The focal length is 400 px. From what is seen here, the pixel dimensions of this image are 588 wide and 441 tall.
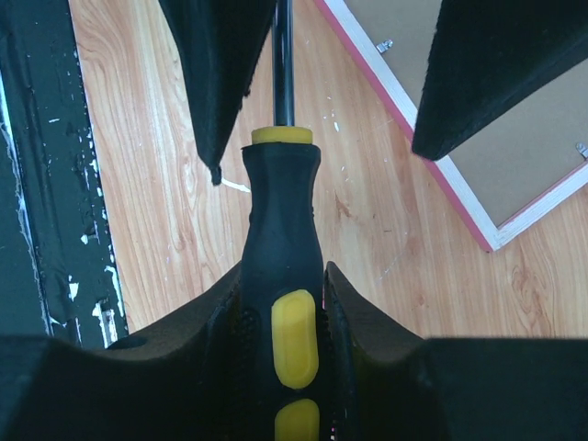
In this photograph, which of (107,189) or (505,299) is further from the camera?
(505,299)

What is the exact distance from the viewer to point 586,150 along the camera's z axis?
363mm

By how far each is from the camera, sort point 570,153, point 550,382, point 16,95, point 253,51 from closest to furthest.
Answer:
point 550,382, point 253,51, point 16,95, point 570,153

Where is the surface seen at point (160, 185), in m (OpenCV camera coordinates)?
(-0.116, -0.031, 0.346)

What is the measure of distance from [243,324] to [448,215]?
1.008ft

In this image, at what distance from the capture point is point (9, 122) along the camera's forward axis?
335mm

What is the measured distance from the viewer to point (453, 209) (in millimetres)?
364

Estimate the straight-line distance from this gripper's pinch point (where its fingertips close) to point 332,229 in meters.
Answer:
0.210

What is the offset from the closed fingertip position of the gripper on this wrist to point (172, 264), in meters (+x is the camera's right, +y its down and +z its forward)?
(-0.103, 0.019, 0.197)

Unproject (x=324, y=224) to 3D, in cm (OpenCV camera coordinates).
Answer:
(2.8, 0.4, 35.6)

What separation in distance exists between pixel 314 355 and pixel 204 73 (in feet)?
0.228

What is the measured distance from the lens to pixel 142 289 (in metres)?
0.345

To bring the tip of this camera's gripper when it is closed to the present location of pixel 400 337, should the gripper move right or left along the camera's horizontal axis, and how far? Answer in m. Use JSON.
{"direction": "right", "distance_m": 0.024}

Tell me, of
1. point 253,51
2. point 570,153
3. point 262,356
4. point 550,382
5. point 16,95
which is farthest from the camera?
point 570,153

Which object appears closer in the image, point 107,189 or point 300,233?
point 300,233

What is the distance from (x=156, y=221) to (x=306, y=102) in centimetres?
16.9

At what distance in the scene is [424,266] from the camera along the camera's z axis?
0.362 meters

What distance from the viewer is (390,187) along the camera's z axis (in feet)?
1.180

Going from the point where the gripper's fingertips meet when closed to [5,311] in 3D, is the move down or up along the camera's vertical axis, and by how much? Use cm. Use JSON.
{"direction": "down", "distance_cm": 5.8}

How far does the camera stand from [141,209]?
34.5cm

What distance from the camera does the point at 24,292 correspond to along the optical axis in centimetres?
33.6

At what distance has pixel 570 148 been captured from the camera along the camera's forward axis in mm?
363

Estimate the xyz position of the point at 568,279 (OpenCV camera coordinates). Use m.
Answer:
(0.265, 0.057, 0.372)

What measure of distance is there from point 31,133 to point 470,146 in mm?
386

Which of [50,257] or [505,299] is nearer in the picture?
[50,257]

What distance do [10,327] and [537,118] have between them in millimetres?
502
